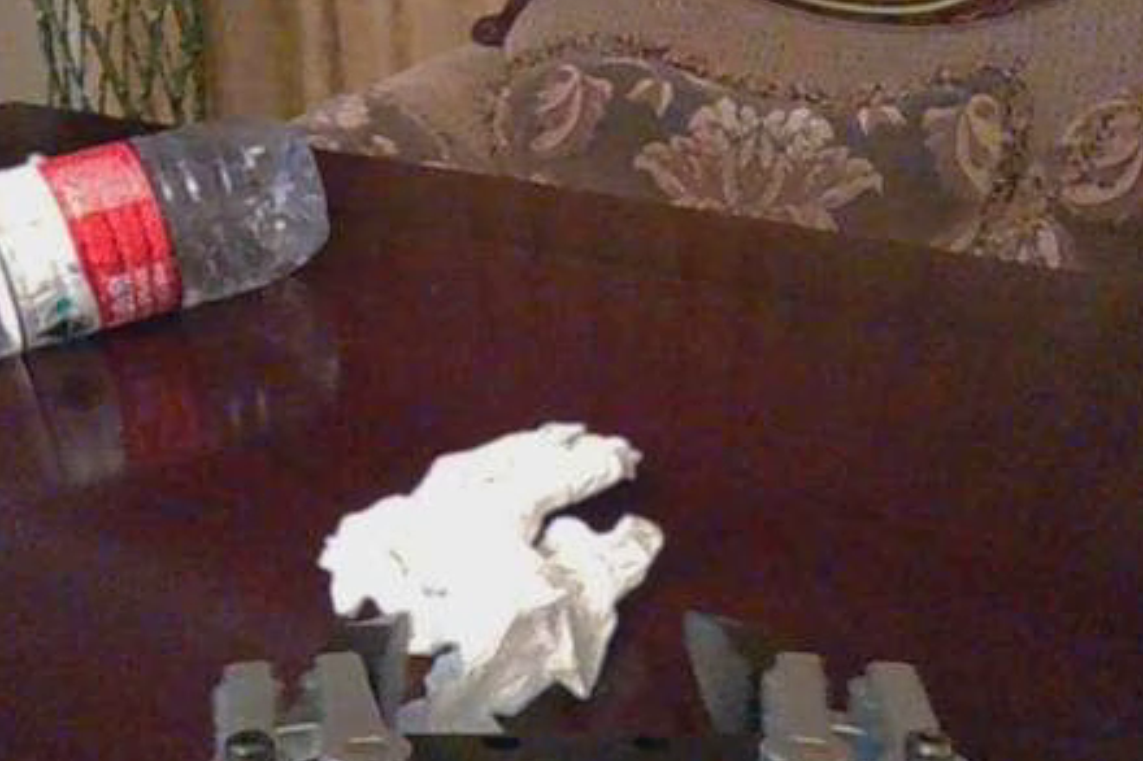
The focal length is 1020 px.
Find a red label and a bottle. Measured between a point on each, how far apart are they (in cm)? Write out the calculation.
Red label: pixel (102, 185), depth ≈ 33.9 cm
Bottle: pixel (42, 250), depth ≈ 33.1 cm
Offset in the image plane ≈ 2.8 cm
Depth offset = 33.9 − 33.1 = 0.8 cm
Distance = √(offset in the image plane² + depth offset²) = √(2.8² + 0.8²) = 2.9 cm
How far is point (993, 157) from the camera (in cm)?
126.7
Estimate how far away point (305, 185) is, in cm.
38.4
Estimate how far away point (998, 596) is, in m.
0.26
